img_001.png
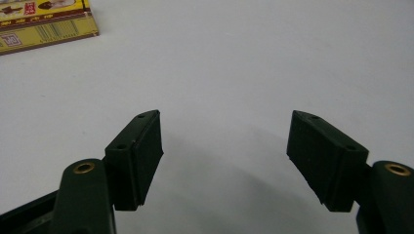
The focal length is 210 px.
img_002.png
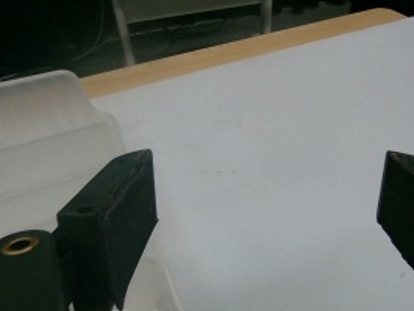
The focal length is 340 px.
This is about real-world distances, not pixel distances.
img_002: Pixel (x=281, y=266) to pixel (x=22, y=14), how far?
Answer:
approx. 152cm
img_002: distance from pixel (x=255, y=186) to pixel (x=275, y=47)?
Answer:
approx. 29cm
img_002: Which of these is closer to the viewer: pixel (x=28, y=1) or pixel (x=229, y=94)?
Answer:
pixel (x=229, y=94)
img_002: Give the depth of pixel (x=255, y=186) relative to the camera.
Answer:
approx. 29cm
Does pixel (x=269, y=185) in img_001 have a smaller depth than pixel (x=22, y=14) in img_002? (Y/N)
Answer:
Y
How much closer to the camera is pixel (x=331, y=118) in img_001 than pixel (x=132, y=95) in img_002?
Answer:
26cm
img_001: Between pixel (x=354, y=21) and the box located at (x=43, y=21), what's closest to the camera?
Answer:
the box located at (x=43, y=21)
